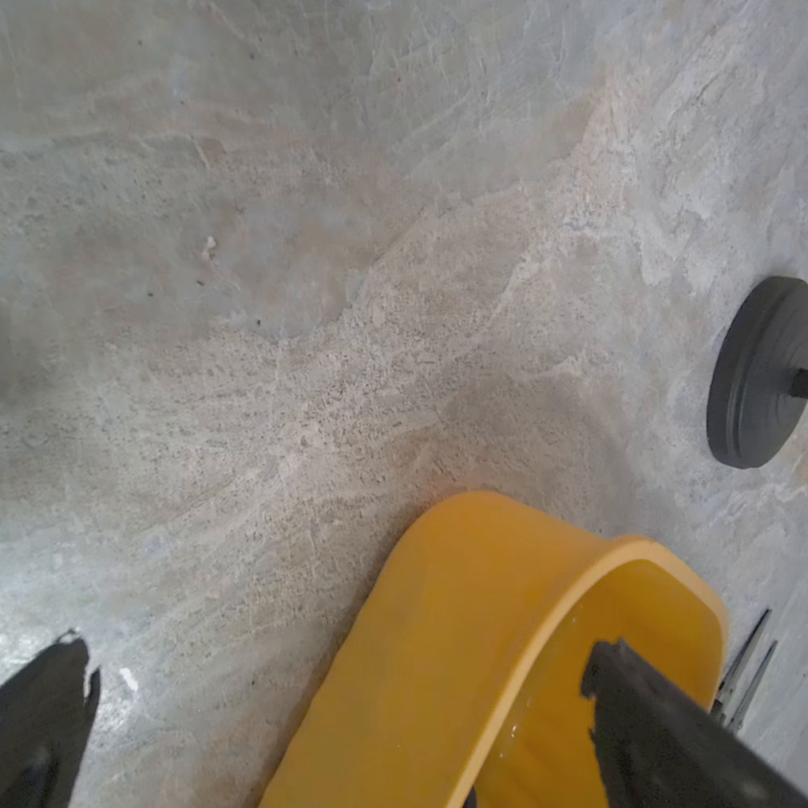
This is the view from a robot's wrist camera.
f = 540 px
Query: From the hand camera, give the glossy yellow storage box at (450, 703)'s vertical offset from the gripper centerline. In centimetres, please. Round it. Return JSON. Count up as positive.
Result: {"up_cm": -6}
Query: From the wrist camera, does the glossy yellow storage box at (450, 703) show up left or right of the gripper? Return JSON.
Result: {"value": "right"}
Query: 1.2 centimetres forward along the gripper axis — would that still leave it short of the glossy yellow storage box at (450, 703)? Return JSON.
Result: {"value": true}
